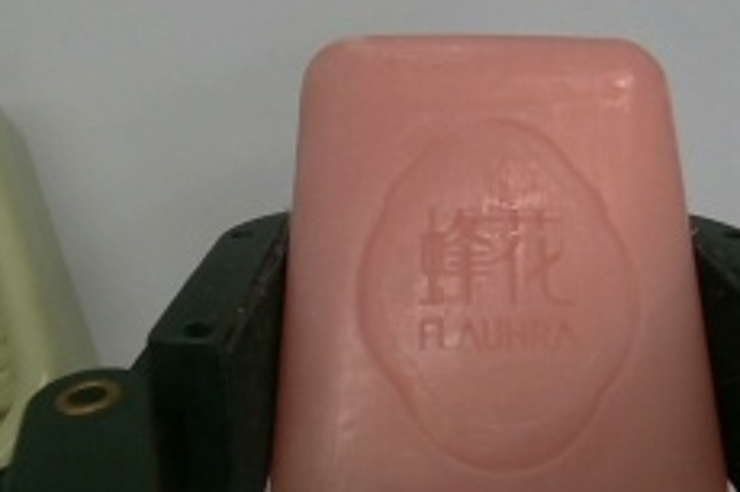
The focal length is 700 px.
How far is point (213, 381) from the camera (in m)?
0.069
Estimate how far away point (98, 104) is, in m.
0.211
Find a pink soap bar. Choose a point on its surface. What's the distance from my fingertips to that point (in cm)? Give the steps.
Where the fingertips would meet: at (465, 271), depth: about 11.4 cm
Pink soap bar: at (497, 458), depth: about 7.4 cm
Forward = object depth - fingertip depth = 7.4 - 11.4 = -4.0 cm
Right of the fingertips: about 0.0 cm
Down from the fingertips: about 1.7 cm
Total distance = sqrt(forward^2 + right^2 + down^2) = sqrt((-4.0)^2 + 0.0^2 + 1.7^2) = 4.3 cm
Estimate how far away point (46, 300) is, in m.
0.152
